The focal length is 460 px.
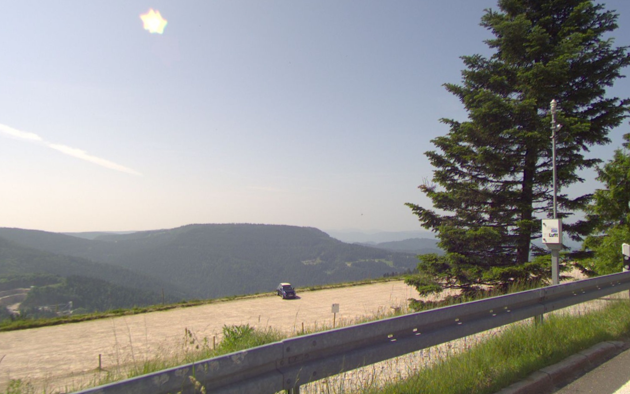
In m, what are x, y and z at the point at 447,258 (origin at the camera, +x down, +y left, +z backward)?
(2.11, -4.68, -16.14)

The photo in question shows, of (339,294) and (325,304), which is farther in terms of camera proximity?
(339,294)

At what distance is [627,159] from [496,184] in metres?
11.5

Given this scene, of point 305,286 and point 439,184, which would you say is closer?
point 439,184

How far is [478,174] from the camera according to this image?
16.7 m

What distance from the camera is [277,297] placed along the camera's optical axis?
53552 mm

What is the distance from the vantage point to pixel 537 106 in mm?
15727

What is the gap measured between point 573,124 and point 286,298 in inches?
1694

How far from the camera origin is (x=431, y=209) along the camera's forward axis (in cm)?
1629

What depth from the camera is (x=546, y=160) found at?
15374mm

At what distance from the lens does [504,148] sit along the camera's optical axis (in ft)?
50.9

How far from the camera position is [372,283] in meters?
62.8

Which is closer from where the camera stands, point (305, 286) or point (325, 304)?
point (325, 304)

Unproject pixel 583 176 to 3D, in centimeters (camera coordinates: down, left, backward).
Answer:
(-67, -934, -1613)

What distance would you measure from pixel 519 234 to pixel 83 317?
41177 mm

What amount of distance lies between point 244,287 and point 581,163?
44391 mm

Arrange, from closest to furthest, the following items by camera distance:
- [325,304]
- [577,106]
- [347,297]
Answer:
[577,106], [325,304], [347,297]

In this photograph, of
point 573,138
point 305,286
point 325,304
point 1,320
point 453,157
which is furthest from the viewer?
point 305,286

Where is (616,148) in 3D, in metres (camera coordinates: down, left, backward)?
(-2.36, -15.49, -23.95)

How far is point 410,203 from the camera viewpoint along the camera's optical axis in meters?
16.8

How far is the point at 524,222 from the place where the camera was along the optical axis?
14.7 m

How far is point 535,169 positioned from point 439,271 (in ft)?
15.3

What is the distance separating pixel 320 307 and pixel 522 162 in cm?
3453
